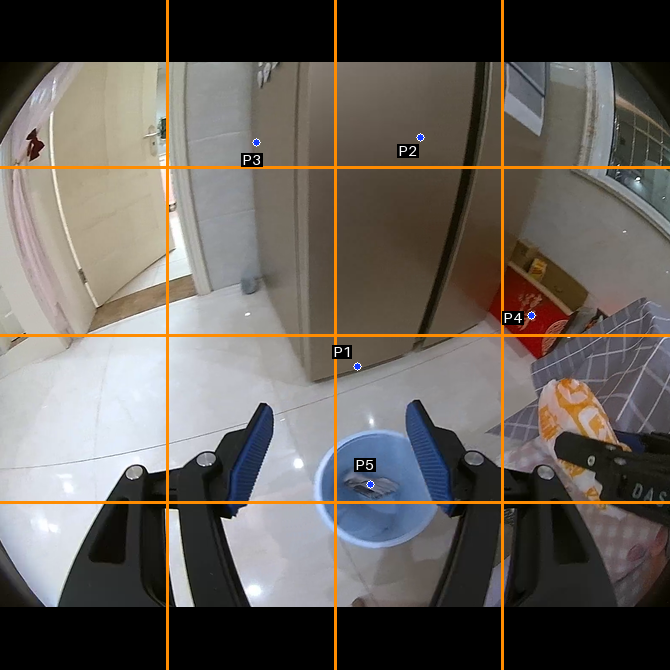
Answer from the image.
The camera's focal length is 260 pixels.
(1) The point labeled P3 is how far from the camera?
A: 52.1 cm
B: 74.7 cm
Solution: B: 74.7 cm
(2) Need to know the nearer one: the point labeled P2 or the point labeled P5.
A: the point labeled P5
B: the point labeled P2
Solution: B: the point labeled P2
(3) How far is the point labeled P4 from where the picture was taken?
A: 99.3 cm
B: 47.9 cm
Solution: A: 99.3 cm
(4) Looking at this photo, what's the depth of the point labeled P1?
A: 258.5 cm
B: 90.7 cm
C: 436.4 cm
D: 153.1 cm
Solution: B: 90.7 cm
